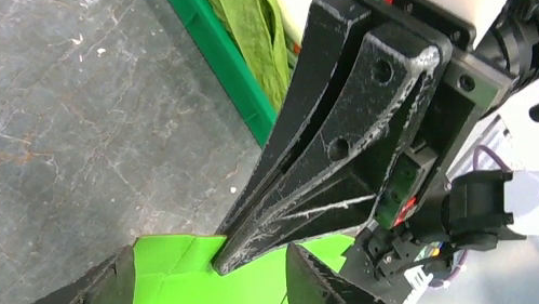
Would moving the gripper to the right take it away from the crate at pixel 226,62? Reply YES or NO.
NO
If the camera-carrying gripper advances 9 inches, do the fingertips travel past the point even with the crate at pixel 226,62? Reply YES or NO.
NO
